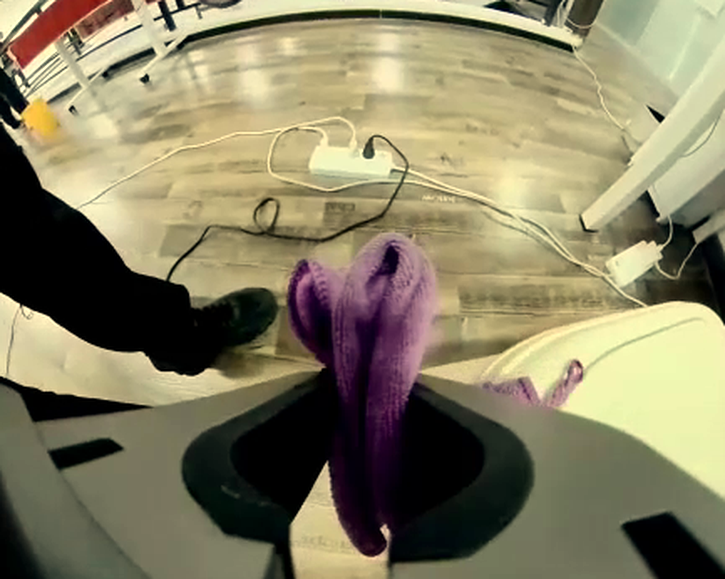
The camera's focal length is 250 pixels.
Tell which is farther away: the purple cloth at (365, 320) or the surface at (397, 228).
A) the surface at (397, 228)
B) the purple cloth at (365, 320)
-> A
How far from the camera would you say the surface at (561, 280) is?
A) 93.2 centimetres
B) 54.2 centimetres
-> B
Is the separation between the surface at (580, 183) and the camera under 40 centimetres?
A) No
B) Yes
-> A
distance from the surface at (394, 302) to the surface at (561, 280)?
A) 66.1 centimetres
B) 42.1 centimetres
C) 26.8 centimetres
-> A
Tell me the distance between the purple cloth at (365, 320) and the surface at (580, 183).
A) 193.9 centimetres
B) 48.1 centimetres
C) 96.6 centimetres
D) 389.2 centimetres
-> C
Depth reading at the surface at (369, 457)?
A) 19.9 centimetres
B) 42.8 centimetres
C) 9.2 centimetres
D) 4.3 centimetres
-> C
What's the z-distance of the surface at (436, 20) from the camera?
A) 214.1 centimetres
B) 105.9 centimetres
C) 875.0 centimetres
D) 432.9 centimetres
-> B
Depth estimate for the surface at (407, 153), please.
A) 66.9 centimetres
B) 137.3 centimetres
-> A
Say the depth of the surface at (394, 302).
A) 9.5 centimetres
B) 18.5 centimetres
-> A
